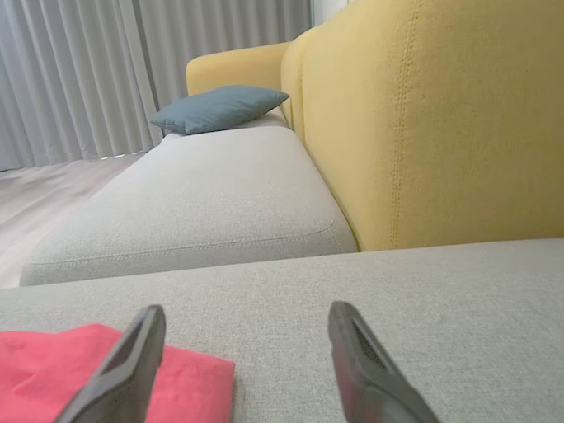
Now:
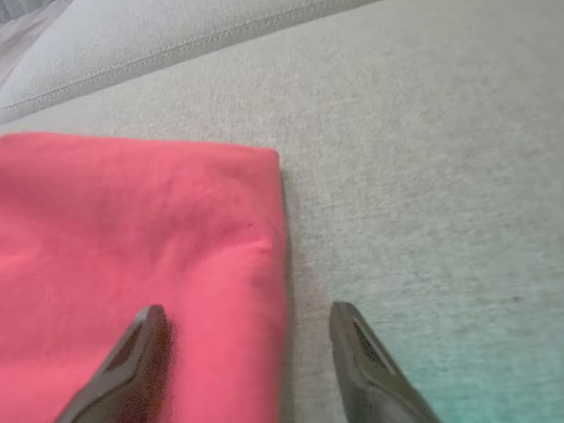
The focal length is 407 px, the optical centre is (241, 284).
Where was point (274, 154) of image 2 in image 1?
[233, 365]
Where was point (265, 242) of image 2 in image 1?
[223, 420]
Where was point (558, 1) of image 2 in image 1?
[408, 292]
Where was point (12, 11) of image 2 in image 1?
[38, 160]
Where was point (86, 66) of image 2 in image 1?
[109, 247]
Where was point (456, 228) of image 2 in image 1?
out of view
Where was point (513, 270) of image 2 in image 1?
out of view
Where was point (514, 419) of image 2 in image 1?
out of view
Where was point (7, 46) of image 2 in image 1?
[27, 188]
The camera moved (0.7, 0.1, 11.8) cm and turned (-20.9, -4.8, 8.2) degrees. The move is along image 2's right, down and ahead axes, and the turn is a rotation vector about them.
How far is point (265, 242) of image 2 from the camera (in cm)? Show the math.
In image 1: (223, 420)
Lens distortion: small
With the camera's turn undone = (223, 420) rotated by (20.9, 4.8, -8.2) degrees = (266, 266)
Disparity in y = 266 − 242 = 24 px
Pixels from centre = 266 − 284 = -18 px
Depth = (focal length × move down − pixels from centre × move ahead) / disparity = (407 × 0.1 − (-18) × 11.8) / 24 = (40.7 − (-212.4)) / 24 = 253.1 / 24 = 10.5 cm
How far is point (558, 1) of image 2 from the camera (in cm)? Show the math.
In image 1: (408, 292)
Lens distortion: too large to triangulate
Depth ≈ 18.4 cm
